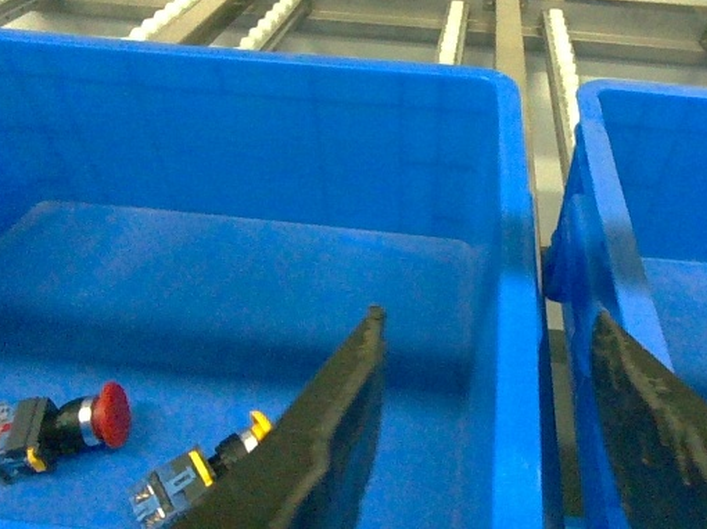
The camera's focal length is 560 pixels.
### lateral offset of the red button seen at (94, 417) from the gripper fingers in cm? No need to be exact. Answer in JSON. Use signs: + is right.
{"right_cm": -21}

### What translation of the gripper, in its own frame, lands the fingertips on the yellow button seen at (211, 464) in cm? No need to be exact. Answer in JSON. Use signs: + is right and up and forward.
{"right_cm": -13, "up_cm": -20, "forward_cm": 12}

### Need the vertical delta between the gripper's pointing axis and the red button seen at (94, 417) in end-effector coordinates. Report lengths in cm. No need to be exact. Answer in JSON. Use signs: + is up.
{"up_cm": -19}

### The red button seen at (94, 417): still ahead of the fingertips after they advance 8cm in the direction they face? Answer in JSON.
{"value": true}

